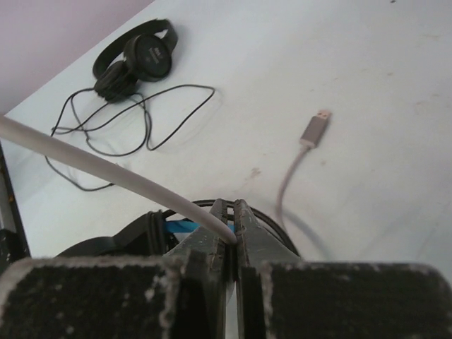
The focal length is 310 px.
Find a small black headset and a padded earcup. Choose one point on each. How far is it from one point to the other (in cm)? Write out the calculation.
Small black headset: pixel (147, 49), depth ~ 44.3 cm
Padded earcup: pixel (116, 82), depth ~ 44.6 cm
Gap across the image ~ 6.7 cm
Depth gap = 44.6 - 44.3 = 0.3 cm
Total distance = sqrt(gap across the image**2 + depth gap**2) = sqrt(6.7**2 + 0.3**2) = 6.7 cm
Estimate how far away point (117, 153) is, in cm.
42.1
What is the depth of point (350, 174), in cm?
29.2
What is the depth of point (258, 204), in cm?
30.8
